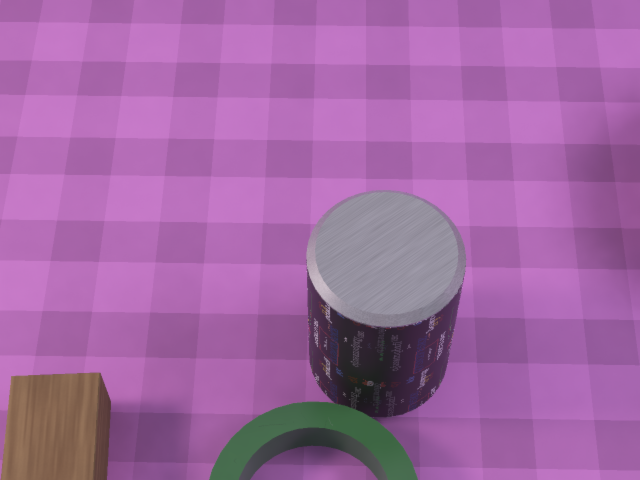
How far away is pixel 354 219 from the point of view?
56.5cm

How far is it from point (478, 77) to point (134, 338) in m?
0.269

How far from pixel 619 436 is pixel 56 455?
0.285m

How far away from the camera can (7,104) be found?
74.1cm

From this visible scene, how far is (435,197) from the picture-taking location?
704 mm

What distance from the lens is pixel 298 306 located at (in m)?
0.666

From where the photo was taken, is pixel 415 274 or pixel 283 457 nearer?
pixel 415 274

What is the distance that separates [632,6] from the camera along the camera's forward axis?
0.781 meters

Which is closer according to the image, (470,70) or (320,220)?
(320,220)

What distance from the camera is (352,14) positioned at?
30.66 inches

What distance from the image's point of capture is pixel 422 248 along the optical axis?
55.7 centimetres

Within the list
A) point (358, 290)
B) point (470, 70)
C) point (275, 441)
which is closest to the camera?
point (358, 290)

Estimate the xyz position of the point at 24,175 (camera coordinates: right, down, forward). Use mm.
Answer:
(-175, -38, 713)

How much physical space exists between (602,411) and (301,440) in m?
0.159

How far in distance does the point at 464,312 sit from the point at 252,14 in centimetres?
25.1

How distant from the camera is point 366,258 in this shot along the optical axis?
0.554 meters

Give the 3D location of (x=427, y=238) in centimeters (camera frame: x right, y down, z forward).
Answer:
(5.0, -0.1, 55.9)
